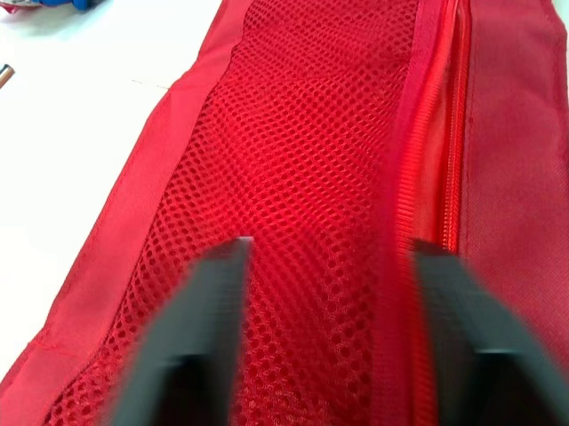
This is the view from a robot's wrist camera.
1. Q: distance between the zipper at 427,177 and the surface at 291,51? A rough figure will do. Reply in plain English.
Close to 10 cm.
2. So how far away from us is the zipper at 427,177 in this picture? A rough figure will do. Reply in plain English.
That's 12 cm.
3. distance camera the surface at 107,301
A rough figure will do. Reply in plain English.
It's 12 cm away.
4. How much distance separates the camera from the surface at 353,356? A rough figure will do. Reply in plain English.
The camera is 9 cm from the surface at 353,356.
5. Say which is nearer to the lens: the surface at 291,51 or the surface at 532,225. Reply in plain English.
That's the surface at 532,225.
